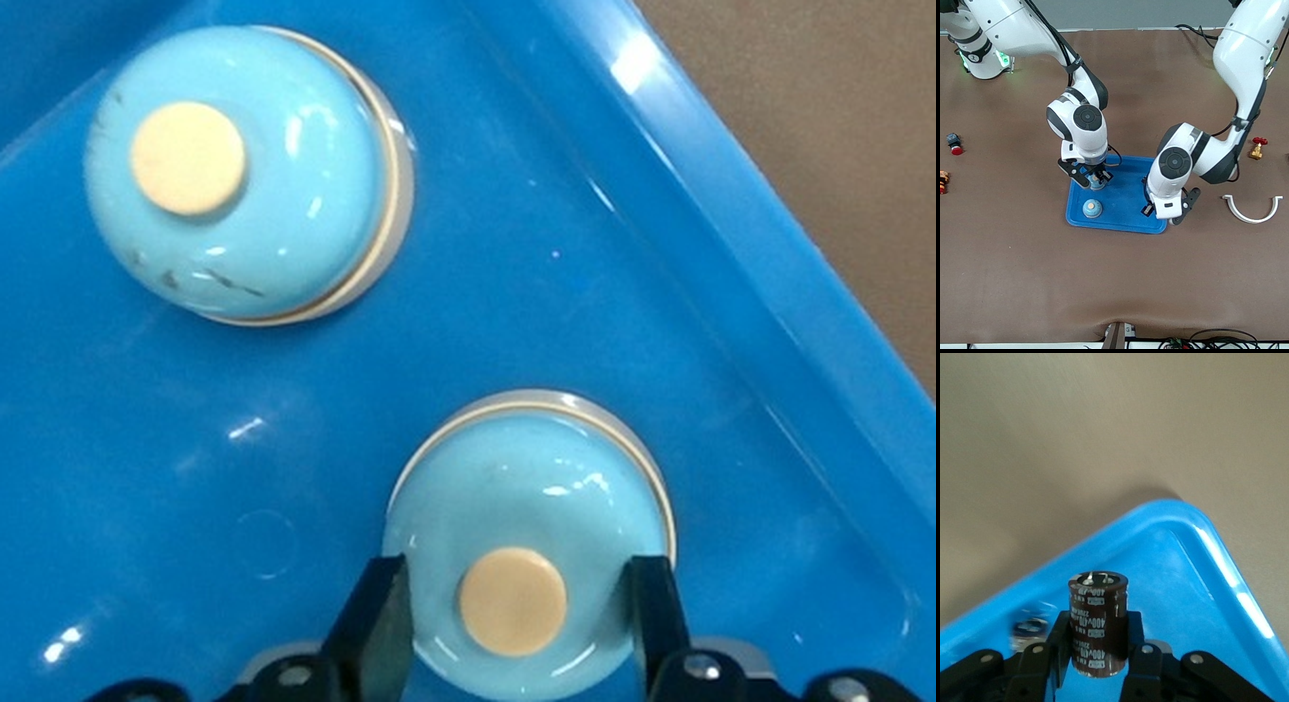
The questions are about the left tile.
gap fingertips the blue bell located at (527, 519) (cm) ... 2.6
